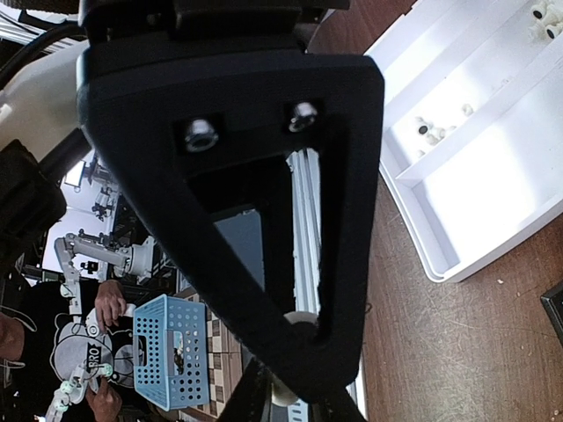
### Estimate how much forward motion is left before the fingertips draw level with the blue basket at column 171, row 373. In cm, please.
21.7 cm from the fingertips.

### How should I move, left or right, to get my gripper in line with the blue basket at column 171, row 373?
For the blue basket at column 171, row 373, it's left.

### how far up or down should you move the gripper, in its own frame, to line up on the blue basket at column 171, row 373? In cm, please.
The gripper should go 34.0 cm down.

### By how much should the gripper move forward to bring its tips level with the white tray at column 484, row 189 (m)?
0.146 m.

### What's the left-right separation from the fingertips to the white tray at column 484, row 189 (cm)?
Probably 17.0 cm to the right.

